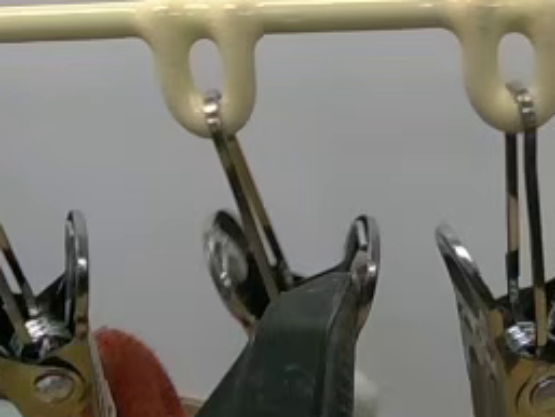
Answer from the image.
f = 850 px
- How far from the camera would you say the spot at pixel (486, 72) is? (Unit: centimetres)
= 12.9
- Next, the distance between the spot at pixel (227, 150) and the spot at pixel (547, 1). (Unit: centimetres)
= 6.6
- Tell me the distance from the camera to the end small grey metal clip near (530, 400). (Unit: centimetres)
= 13.8
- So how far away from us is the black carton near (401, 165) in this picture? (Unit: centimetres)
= Not in frame
